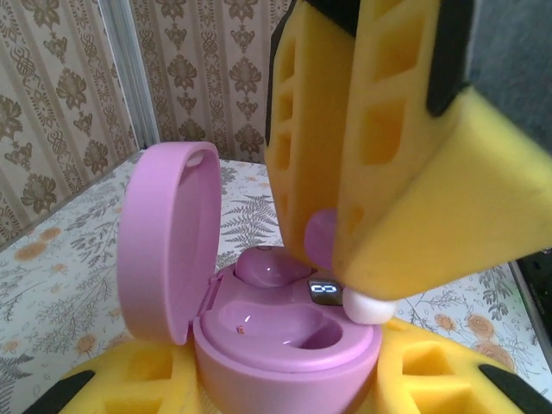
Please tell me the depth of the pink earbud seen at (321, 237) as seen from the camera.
Around 74 mm.
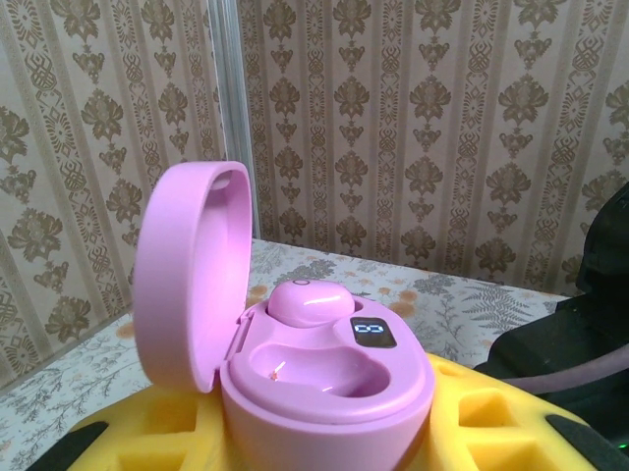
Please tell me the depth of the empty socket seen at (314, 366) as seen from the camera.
Around 73 mm.
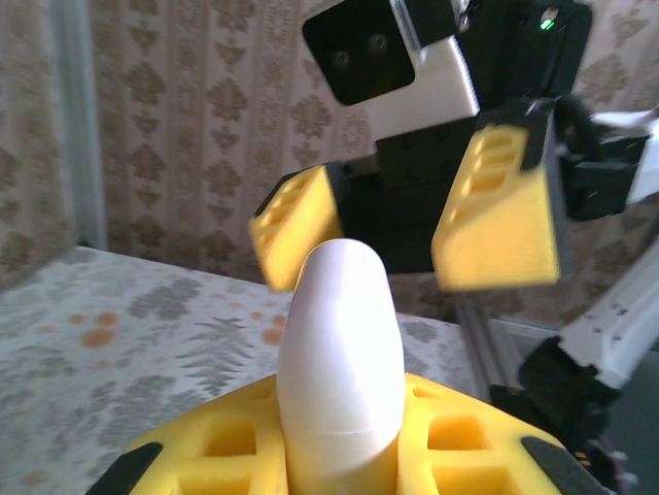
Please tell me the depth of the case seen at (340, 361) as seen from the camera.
Around 59 mm.
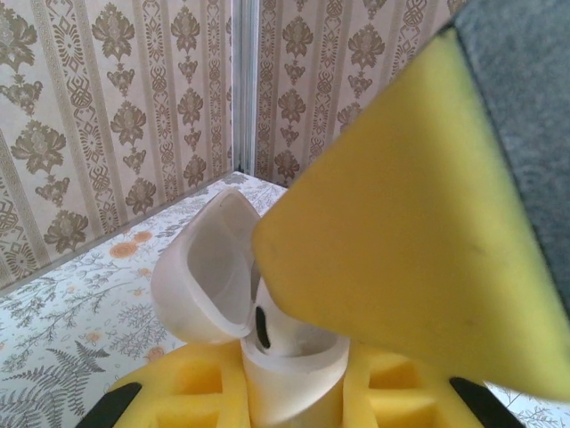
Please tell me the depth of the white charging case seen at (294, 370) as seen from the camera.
Around 64 mm.
